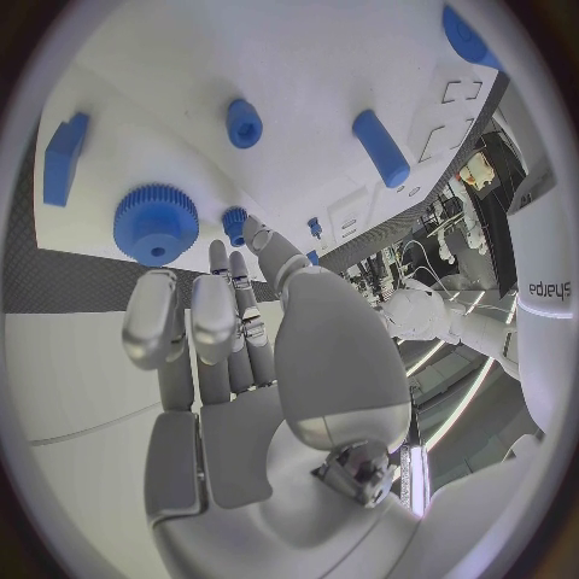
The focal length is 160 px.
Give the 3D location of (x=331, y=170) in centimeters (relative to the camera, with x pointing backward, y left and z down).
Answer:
(-11.0, -3.6, -7.3)

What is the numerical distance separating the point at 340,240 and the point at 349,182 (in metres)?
0.150

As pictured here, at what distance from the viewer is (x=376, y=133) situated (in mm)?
66

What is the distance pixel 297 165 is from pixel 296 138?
0.068ft

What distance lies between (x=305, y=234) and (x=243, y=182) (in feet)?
0.439

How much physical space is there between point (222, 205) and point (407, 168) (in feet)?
0.392

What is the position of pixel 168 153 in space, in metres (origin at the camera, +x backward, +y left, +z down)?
(-0.058, 0.057, -0.053)

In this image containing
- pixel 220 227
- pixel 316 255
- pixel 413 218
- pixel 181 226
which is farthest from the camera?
pixel 413 218

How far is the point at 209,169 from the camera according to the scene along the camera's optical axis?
0.078 metres

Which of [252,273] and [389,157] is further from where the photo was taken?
[252,273]

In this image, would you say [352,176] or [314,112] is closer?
[314,112]

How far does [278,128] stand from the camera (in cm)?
6.9

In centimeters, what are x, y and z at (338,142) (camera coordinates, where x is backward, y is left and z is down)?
(-8.7, -3.5, -7.6)

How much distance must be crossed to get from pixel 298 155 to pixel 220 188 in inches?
2.10

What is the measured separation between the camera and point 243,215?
120 millimetres

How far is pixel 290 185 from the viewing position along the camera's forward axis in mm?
113

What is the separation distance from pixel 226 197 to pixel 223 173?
0.021 metres

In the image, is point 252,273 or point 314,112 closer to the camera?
point 314,112

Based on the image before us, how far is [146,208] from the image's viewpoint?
6.5cm

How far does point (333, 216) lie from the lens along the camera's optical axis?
195 mm

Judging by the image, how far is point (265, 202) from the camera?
11.7 cm

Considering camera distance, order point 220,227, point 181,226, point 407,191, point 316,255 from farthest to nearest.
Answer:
1. point 316,255
2. point 407,191
3. point 220,227
4. point 181,226

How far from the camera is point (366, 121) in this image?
0.219 feet
